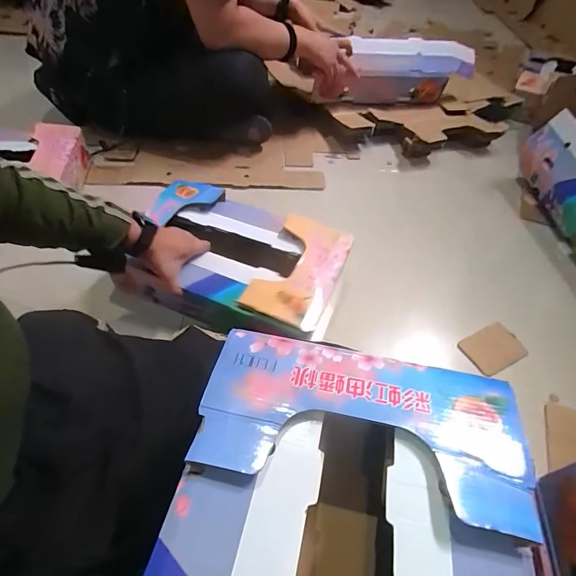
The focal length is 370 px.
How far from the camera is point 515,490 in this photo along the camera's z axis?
249 mm

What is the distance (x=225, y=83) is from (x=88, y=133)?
1.252ft

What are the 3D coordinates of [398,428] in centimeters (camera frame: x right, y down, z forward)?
(8.4, 10.9, 28.0)

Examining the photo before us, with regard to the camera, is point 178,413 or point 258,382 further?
point 178,413

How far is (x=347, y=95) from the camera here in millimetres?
1110

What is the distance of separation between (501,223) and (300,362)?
0.87 meters

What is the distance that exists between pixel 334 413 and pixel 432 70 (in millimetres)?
1137

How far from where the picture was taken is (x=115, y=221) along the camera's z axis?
53.4 centimetres

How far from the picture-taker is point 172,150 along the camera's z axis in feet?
3.41

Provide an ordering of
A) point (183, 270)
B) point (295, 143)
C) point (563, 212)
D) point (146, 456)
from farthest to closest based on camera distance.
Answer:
1. point (295, 143)
2. point (563, 212)
3. point (183, 270)
4. point (146, 456)

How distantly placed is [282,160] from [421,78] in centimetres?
46.0

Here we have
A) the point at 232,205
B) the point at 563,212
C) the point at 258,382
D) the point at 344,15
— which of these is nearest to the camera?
the point at 258,382

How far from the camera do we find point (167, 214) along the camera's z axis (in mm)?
743

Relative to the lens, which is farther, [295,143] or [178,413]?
[295,143]

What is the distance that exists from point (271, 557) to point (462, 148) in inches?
47.24

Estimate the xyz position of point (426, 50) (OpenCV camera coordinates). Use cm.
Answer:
(37.0, -63.4, 106.2)

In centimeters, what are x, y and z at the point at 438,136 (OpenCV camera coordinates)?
(41.5, -41.4, 107.9)

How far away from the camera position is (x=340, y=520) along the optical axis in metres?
0.32

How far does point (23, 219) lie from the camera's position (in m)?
0.44

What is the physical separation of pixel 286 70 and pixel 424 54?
0.38 meters

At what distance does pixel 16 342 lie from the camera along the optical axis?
265 millimetres

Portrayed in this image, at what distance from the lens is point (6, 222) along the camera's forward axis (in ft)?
1.41
